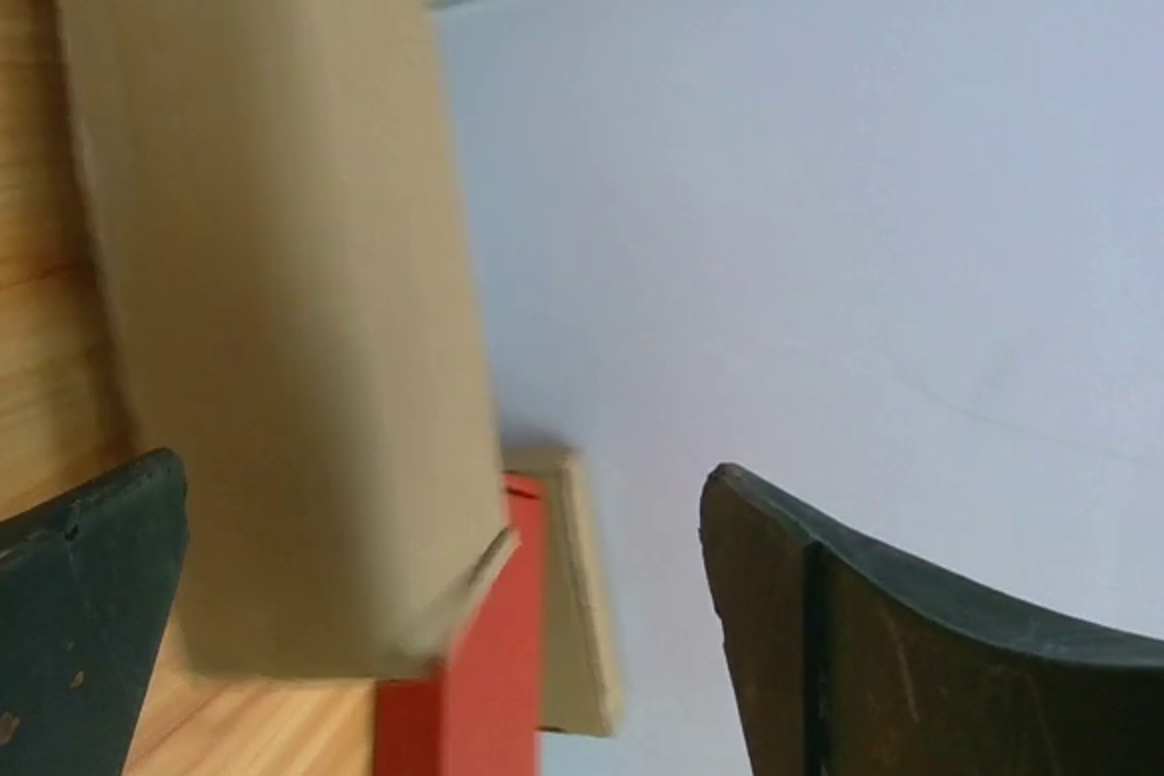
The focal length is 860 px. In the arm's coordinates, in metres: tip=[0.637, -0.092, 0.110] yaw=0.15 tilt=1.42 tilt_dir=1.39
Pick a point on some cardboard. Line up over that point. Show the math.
Cardboard: pixel (245, 31)
Going straight down, the gripper lands at: (292, 486)
Gap right in the image ≈ -0.033 m
Gap up in the image ≈ 0.079 m
Image right, in the arm's axes = (cos(yaw), sin(yaw)) = (cos(0.15), sin(0.15)) = (0.989, 0.149)
Image up, in the arm's axes = (-sin(yaw), cos(yaw)) = (-0.149, 0.989)
Move = gap right · image right + gap up · image up = -0.033 · (0.989, 0.149) + 0.079 · (-0.149, 0.989) = (-0.044, 0.073) m
New position = tip + move = (0.637, -0.092) + (-0.044, 0.073) = (0.593, -0.019) m
Length of the move = √((-0.044)² + 0.073²) = 0.085 m
Lined up before moving (within 0.02 m)? 0.085 ≥ 0.02, so no
